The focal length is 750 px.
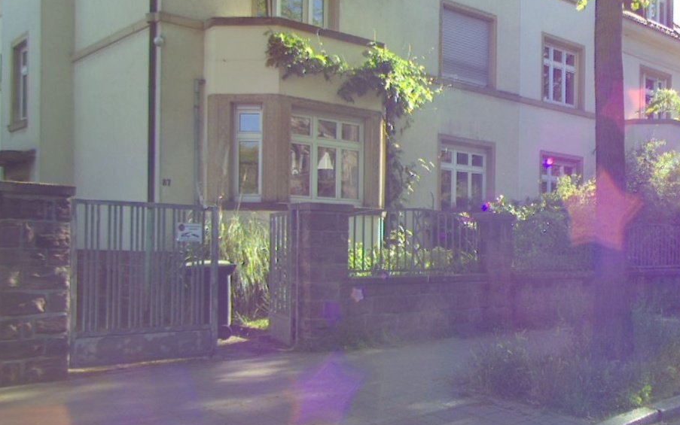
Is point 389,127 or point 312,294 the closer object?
point 312,294

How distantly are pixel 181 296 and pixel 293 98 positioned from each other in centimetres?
608

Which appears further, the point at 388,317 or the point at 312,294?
the point at 388,317

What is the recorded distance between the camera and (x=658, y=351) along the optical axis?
25.6ft

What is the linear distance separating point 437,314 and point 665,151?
14879 mm

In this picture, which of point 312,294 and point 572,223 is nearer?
point 312,294

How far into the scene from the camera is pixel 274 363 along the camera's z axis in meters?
8.15

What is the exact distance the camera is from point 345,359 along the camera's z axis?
8422 millimetres

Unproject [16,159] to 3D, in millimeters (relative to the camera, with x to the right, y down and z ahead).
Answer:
(-7203, -1123, 17593)

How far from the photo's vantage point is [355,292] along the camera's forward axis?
9.67 meters

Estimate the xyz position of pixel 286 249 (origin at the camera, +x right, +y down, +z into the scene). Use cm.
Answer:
(-67, 46, 976)

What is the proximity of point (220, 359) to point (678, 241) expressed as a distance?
35.9 ft

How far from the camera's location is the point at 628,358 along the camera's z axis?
7601mm

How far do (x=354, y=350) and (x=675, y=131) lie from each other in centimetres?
1721

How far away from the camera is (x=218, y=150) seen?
13.3 metres

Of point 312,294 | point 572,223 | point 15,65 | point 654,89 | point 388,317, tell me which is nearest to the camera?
point 312,294

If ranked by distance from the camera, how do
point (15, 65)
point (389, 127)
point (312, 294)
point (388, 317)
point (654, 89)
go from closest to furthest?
point (312, 294), point (388, 317), point (389, 127), point (15, 65), point (654, 89)

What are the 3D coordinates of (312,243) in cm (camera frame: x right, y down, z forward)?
(-32, 37, 932)

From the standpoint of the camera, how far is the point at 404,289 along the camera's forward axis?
1021 cm

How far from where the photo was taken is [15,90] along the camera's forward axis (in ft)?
59.9

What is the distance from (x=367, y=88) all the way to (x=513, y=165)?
628 centimetres

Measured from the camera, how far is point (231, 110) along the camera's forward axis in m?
13.7

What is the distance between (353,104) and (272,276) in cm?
522
